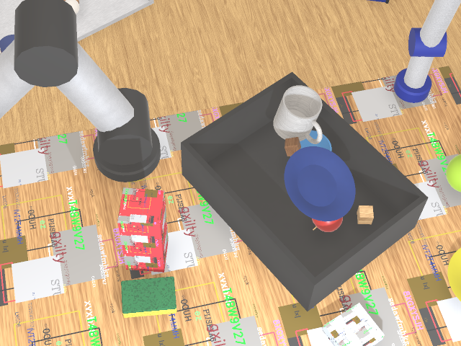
How much distance separates the camera from the point at <160, 257>? Reply in plain English.

Looks like 1.55m.

Camera-to-sponge near <148, 297> range? Reply in plain English.

Around 1.54m.

How far back from the lens is the cube near <365, 215>? Reply in plain English.

Approximately 1.65m.

How far away does the mug near <300, 107> sit from the point where this was shot? Reply in plain English.

Its depth is about 1.70m.

Depth to the box near <143, 229>, please. Reply in plain English.

Depth: 1.46m.

